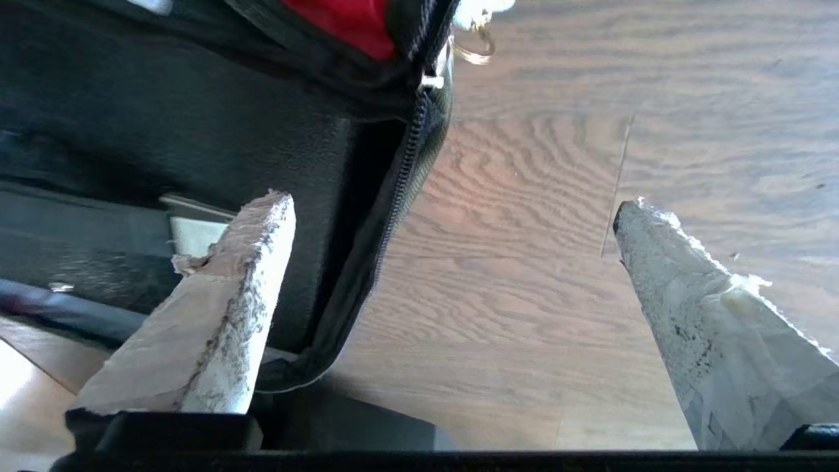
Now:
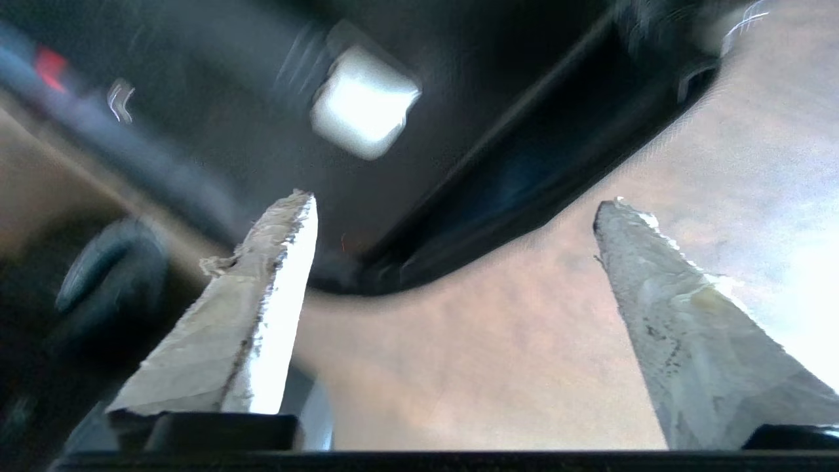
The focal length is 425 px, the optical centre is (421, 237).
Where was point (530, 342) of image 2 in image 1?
[633, 342]
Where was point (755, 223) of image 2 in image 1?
out of view
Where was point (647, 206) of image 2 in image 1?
[705, 177]
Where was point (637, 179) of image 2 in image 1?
[683, 156]
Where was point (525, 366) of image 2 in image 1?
[637, 365]
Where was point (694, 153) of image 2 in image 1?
[736, 110]
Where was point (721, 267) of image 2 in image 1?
[817, 208]
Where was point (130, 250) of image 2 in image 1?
hidden
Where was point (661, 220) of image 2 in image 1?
[727, 186]
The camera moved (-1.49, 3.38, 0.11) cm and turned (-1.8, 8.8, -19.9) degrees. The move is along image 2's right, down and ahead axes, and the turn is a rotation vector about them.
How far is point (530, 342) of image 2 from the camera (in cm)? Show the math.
Match in image 1: (633, 342)
Lens distortion: small
Without the rotation = (633, 342) rotated by (1.8, -8.8, 19.9) degrees = (514, 374)
Shift in y = 374 - 342 = 32 px
Pixels from centre = 374 - 237 = 137 px
Depth = (focal length × move down - pixels from centre × move ahead) / shift = (425 × 3.38 - 137 × 0.11) / 32 = (1436.5 - 15.07) / 32 = 1421.43 / 32 = 44.4 cm
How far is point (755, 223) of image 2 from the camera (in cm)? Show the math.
Match in image 1: out of view, so can't triangulate
Estimated depth ≈ 30.5 cm
